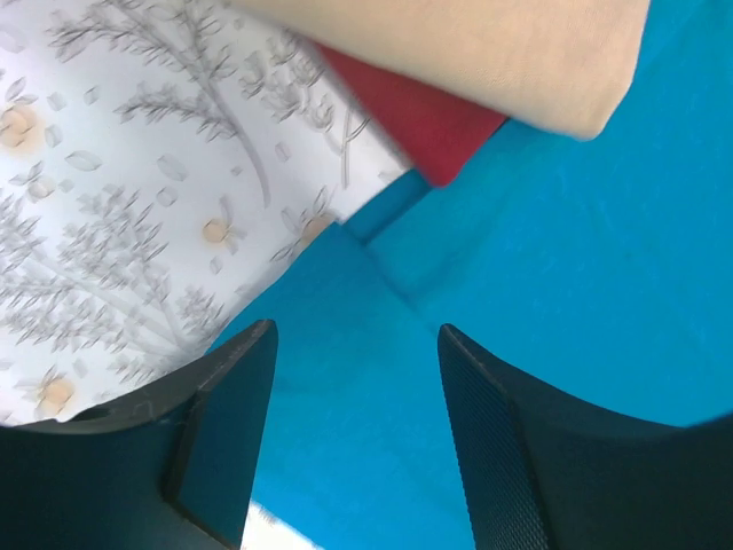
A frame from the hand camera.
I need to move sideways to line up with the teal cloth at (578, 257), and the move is 0.10 m to the right.
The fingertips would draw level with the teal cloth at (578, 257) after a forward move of 0.06 m.
